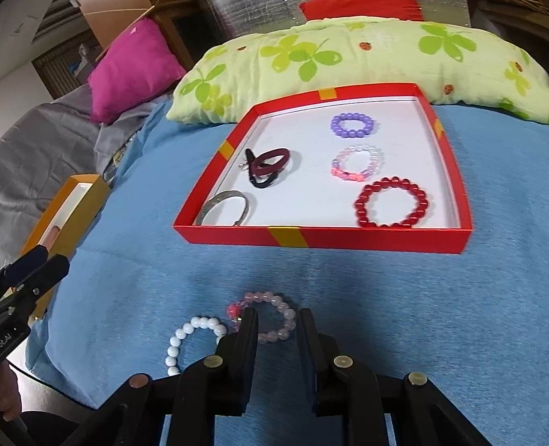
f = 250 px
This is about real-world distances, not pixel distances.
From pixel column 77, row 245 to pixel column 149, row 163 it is 25.0 cm.
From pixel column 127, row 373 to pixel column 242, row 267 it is 16.2 cm.
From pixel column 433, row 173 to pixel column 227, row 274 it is 21.6 cm.
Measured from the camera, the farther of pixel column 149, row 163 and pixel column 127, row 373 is pixel column 149, row 163.
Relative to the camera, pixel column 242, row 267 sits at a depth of 20.8 cm.
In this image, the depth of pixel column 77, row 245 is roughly 41.4 cm.
